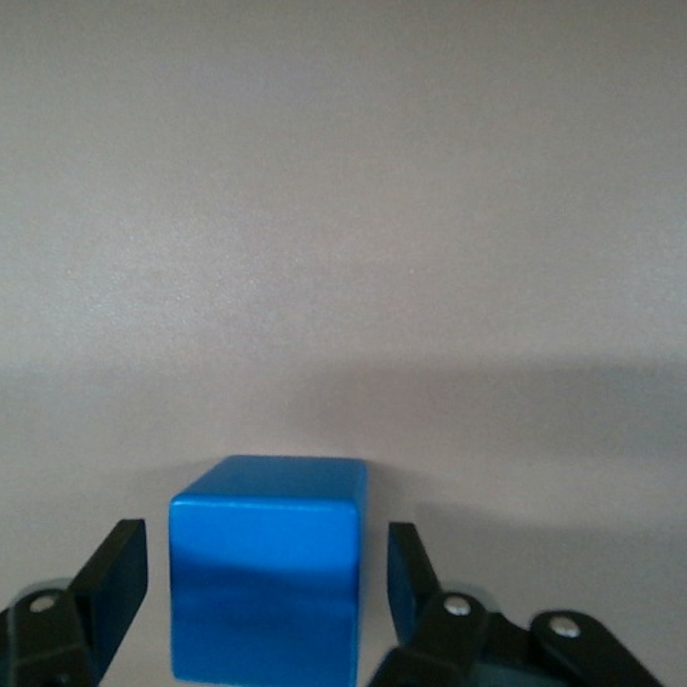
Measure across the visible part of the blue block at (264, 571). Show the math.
True span ≈ 4.8 cm
Endpoints: (169, 568), (359, 574)
Span in the image = √((359 − 169)² + (574 − 568)²) = 190 px
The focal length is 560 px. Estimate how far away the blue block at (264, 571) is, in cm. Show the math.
Distance from the camera = focal length × true span ÷ span in the image = 560 × 4.8 ÷ 190 = 14.1 cm
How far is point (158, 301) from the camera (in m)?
0.191
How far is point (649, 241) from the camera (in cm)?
16.9
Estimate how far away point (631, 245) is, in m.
0.170
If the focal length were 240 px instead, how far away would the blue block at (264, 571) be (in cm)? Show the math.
Distance from the camera = focal length × true span ÷ span in the image = 240 × 4.8 ÷ 190 = 6.1 cm
